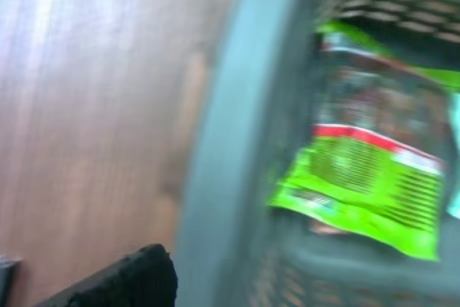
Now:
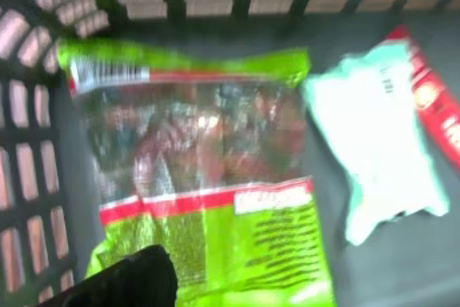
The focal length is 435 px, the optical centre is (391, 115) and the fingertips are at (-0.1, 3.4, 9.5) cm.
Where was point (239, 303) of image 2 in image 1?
[376, 221]
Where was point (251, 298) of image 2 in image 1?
[383, 221]
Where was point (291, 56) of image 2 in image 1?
[452, 74]
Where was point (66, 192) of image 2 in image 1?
[296, 108]
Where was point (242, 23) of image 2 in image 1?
[426, 42]
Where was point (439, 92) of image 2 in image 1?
out of view
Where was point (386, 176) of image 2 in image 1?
out of view
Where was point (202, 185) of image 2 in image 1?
[383, 133]
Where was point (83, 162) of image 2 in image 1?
[305, 94]
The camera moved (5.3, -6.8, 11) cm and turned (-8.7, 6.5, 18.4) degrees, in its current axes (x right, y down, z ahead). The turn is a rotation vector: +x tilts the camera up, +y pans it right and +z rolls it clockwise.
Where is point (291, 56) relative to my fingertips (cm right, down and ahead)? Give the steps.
In image 1: (452, 74)
Lens distortion: small
Corrected for the turn = (452, 74) rotated by (8.7, -6.5, -18.4) degrees = (377, -2)
Shift in x = 377 − 291 = 86 px
Pixels from centre = 377 − 391 = -14 px
Depth = (focal length × move right − pixels from centre × move ahead) / shift = (435 × 5.3 − (-14) × 11) / 86 = (2305.5 − (-154)) / 86 = 2459.5 / 86 = 28.6 cm
Right of the camera = (x − centre x) × depth / focal length = (291 − 391) × 28.6 / 435 = -6.6 cm
Down from the camera = (y − centre y) × depth / focal length = (56 − 115) × 28.6 / 435 = -3.9 cm
From the fingertips = (right, down, depth) − fingertips = (-6.6, -3.9, 28.6) − (-0.1, 3.4, 9.5) = (-6.5, -7.3, 19.1) cm
Between the fingers? no
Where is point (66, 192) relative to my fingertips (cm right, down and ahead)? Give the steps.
In image 1: (296, 108)
Lens distortion: small
Corrected for the turn = (296, 108) rotated by (8.7, -6.5, -18.4) degrees = (234, 81)
Shift in x = 234 − 66 = 168 px
Pixels from centre = 234 − 391 = -157 px
Depth = (focal length × move right − pixels from centre × move ahead) / shift = (435 × 5.3 − (-157) × 11) / 168 = (2305.5 − (-1727)) / 168 = 4032.5 / 168 = 24.0 cm
Right of the camera ≈ -18.3 cm
Down from the camera ≈ 4.3 cm
From the fingertips = (right, down, depth) − fingertips = (-18.3, 4.3, 24.0) − (-0.1, 3.4, 9.5) = (-18.2, 0.9, 14.5) cm
Between the fingers? no
